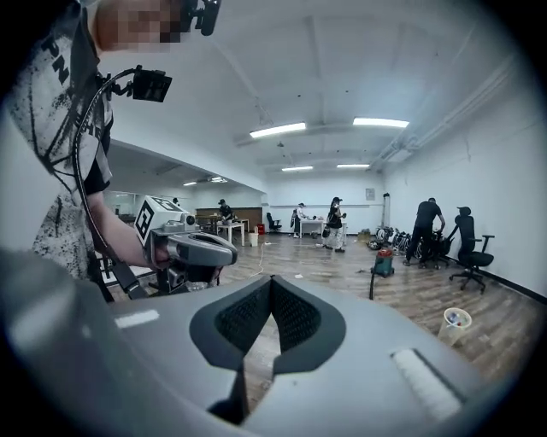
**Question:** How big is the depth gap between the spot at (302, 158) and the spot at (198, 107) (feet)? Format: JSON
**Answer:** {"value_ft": 8.9}

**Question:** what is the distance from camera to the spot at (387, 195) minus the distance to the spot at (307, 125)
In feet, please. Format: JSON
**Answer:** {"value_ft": 4.0}

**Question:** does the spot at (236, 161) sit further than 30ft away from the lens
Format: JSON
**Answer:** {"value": false}

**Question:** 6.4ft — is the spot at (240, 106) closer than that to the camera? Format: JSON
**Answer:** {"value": false}

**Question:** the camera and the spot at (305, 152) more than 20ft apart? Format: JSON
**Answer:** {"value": false}

